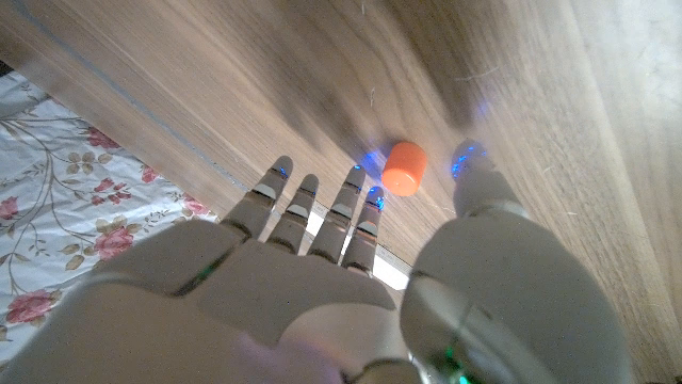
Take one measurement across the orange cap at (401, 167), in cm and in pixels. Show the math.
Physical size ≈ 2.4 cm
Edge pixels: (387, 162), (422, 175)
Size in pixels = √((422 - 387)² + (175 - 162)²) = 37 px
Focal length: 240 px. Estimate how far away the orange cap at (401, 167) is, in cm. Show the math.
Depth = focal length · physical size / size in pixels = 240 · 2.4 / 37 = 15.6 cm
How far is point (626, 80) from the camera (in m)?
0.096
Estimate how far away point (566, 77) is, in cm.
10.4
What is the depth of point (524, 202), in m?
0.161
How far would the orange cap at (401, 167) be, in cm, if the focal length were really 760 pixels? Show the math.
Depth = focal length · physical size / size in pixels = 760 · 2.4 / 37 = 49.3 cm
